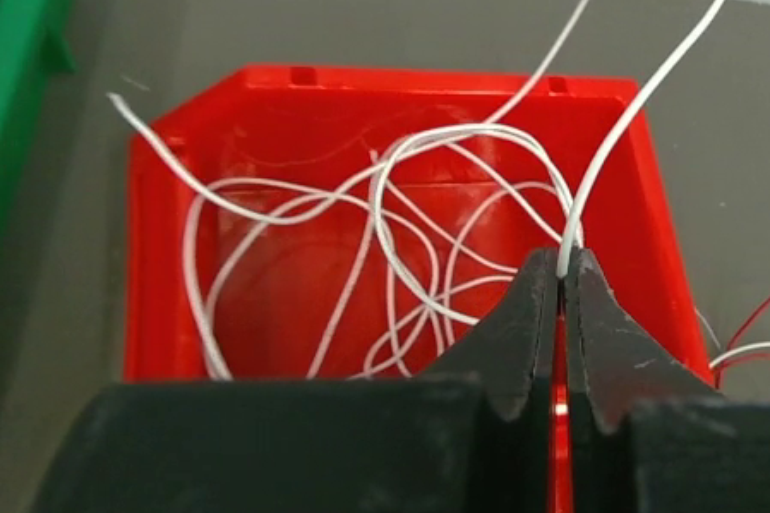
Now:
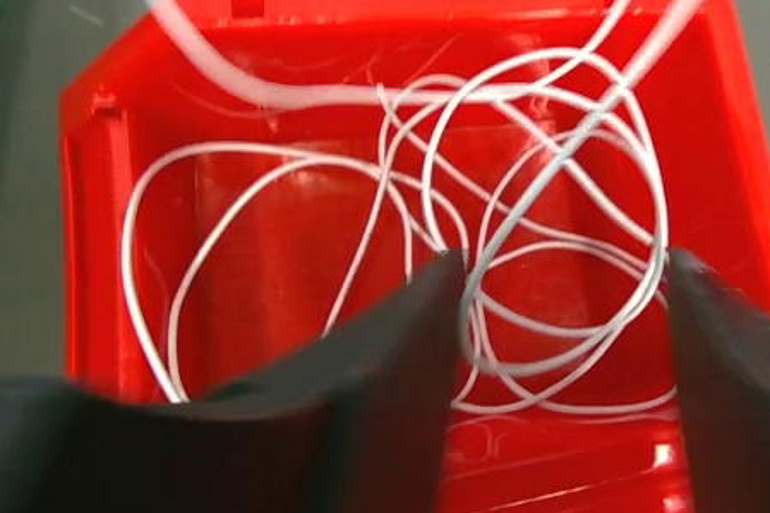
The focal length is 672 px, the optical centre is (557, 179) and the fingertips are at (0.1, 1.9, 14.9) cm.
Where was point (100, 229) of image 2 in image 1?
[160, 241]
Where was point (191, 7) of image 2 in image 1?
[262, 74]
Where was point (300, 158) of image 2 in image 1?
[309, 194]
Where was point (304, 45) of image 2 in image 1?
[337, 107]
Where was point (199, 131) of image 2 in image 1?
[237, 169]
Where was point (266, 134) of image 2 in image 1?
[286, 175]
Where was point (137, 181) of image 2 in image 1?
[191, 203]
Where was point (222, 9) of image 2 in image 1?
[283, 77]
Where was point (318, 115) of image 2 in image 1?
[329, 162]
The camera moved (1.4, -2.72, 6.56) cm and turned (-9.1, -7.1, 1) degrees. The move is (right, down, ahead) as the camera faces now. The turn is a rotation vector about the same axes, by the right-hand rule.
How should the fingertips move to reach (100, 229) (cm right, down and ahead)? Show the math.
In image 1: (160, 241)
Lens distortion: small
Without the rotation = (160, 241) rotated by (9.1, 7.1, -1) degrees = (266, 139)
Parallax in x = 266 - 100 = 166 px
Pixels from centre = 266 - 557 = -291 px
Depth = (focal length × move right - pixels from centre × move ahead) / parallax = (672 × 1.4 - (-291) × 6.56) / 166 = (940.8 - (-1908.96)) / 166 = 2849.76 / 166 = 17.2 cm
Right of the camera ≈ -11.9 cm
Down from the camera ≈ 1.3 cm
Offset = (right, down, depth) - fingertips = (-11.9, 1.3, 17.2) - (0.1, 1.9, 14.9) = (-12.0, -0.6, 2.3) cm
Is that point where the fingertips would close? no
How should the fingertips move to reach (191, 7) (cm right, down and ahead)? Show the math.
In image 1: (262, 74)
Lens distortion: small
Without the rotation = (262, 74) rotated by (9.1, 7.1, -1) degrees = (345, -27)
Parallax in x = 345 - 191 = 154 px
Pixels from centre = 345 - 557 = -212 px
Depth = (focal length × move right - pixels from centre × move ahead) / parallax = (672 × 1.4 - (-212) × 6.56) / 154 = (940.8 - (-1390.72)) / 154 = 2331.52 / 154 = 15.1 cm
Right of the camera = (x - centre x) × depth / focal length = (191 - 557) × 15.1 / 672 = -8.2 cm
Down from the camera = (y - centre y) × depth / focal length = (7 - 179) × 15.1 / 672 = -3.9 cm
Offset = (right, down, depth) - fingertips = (-8.2, -3.9, 15.1) - (0.1, 1.9, 14.9) = (-8.3, -5.8, 0.2) cm
Is that point where the fingertips would close? no
